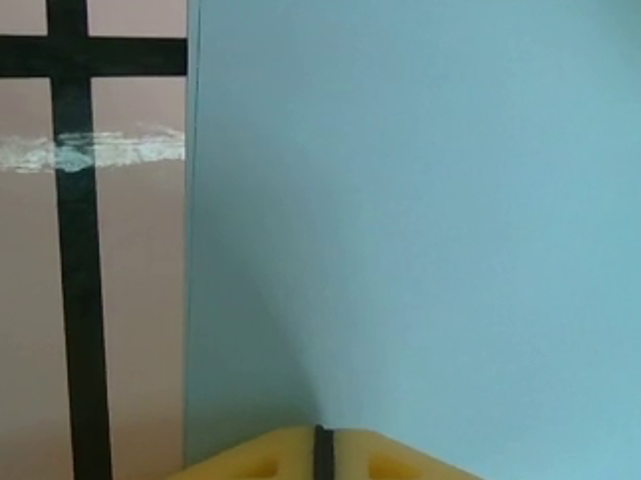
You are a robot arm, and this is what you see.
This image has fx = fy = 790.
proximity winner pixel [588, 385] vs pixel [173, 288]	Pixel [173, 288]
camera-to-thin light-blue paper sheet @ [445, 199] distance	10.5 centimetres
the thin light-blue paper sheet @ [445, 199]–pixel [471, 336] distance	2.0 centimetres
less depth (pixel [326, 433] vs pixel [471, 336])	Pixel [326, 433]
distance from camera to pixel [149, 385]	8.5 centimetres
